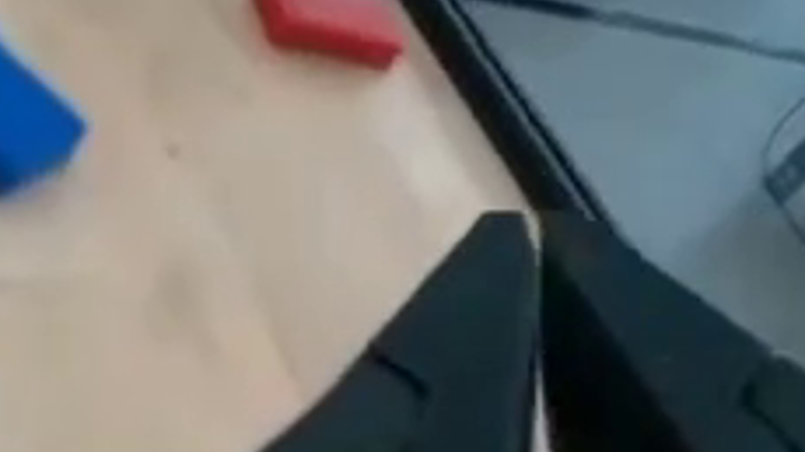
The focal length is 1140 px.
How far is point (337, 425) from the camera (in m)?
0.065
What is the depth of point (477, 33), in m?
0.544
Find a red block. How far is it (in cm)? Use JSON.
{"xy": [327, 19], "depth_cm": 48.1}
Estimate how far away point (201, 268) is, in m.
0.360
